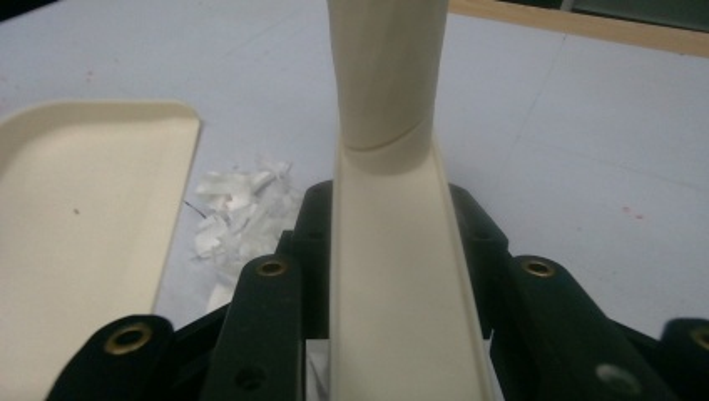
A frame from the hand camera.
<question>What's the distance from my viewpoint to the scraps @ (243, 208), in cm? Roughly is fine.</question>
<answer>19 cm</answer>
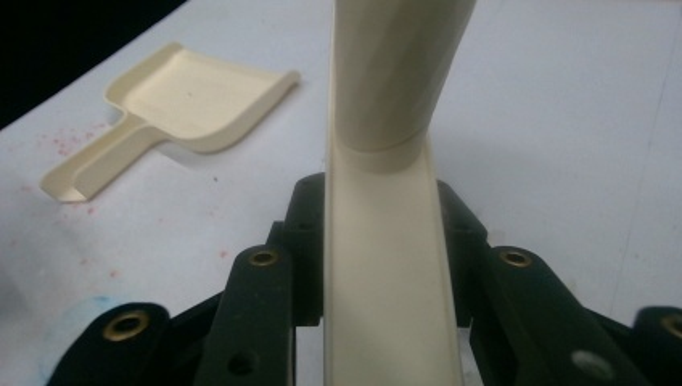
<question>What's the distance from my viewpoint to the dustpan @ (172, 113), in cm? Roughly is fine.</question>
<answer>30 cm</answer>
